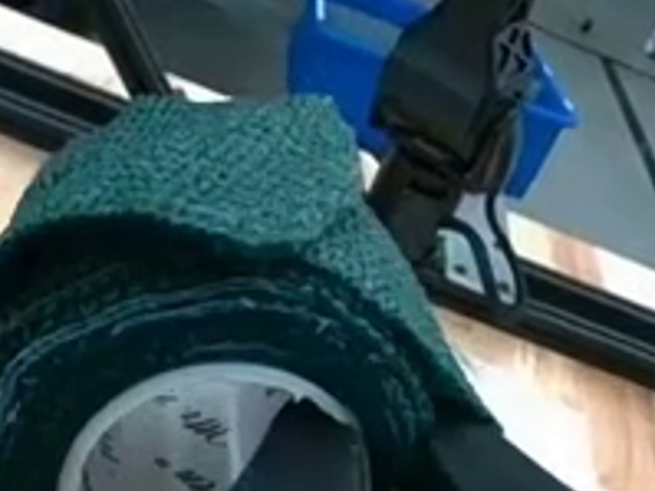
**Question:** what depth is the spot at (544,327) at
1. 112 cm 2. 41 cm 3. 68 cm 4. 186 cm
**Answer:** 3. 68 cm

**Question:** please estimate depth for the spot at (251,219)
1. 5 cm 2. 10 cm
**Answer:** 2. 10 cm

**Question:** What's the as-the-crow-flies distance from the spot at (106,482) to the spot at (544,327)?
1. 109 cm 2. 32 cm 3. 60 cm 4. 18 cm
**Answer:** 3. 60 cm

**Question:** How far do you reckon the spot at (251,219) is from the spot at (133,400)?
1. 4 cm 2. 2 cm 3. 1 cm 4. 9 cm
**Answer:** 2. 2 cm

**Question:** What depth would a depth sensor at the camera report for the spot at (106,482)?
1. 7 cm 2. 10 cm 3. 22 cm 4. 15 cm
**Answer:** 2. 10 cm

**Question:** What depth does the camera see the spot at (133,400) at?
1. 10 cm 2. 4 cm 3. 45 cm 4. 21 cm
**Answer:** 1. 10 cm

**Question:** i need the depth for the spot at (153,311)
1. 5 cm 2. 17 cm 3. 10 cm
**Answer:** 3. 10 cm

